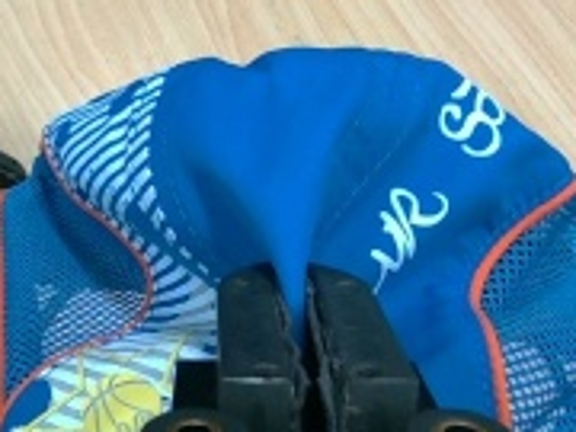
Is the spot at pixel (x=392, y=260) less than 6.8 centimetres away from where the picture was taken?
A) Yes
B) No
B) No
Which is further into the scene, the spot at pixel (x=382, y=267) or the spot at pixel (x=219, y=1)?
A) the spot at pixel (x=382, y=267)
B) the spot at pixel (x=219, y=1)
B) the spot at pixel (x=219, y=1)
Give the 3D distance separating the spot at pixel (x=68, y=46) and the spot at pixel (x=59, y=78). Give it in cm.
2.7 centimetres
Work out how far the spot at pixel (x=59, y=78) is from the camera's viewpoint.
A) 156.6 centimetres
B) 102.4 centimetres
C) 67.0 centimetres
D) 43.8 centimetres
D) 43.8 centimetres
